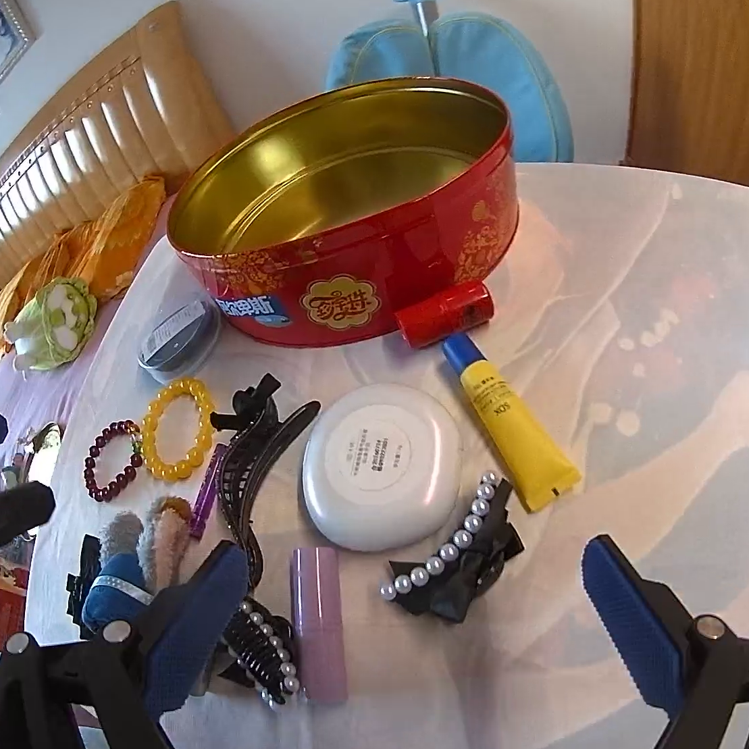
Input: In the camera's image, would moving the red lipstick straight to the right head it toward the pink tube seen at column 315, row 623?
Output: No.
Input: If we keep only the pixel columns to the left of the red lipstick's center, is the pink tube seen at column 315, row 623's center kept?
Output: Yes.
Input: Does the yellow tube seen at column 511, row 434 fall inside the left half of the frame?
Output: No.
